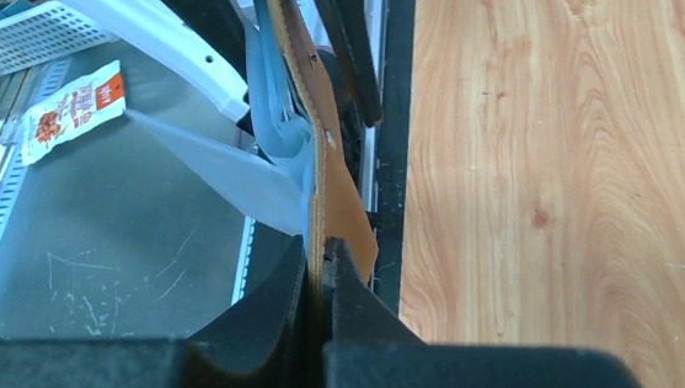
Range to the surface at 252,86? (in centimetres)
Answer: That's 14.3 cm.
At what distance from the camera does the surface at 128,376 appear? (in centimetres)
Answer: Estimated at 3.3 cm.
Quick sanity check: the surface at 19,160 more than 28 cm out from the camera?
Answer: Yes
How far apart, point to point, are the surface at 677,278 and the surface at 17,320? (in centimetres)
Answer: About 62.4 cm apart.
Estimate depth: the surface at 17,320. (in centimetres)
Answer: I'd estimate 56.8 cm.
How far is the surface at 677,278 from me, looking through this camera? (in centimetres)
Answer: Estimated at 38.1 cm.
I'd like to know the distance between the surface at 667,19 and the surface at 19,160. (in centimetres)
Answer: About 75.9 cm, straight-line.
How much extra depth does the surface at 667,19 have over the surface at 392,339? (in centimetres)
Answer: Around 39.4 cm deeper.
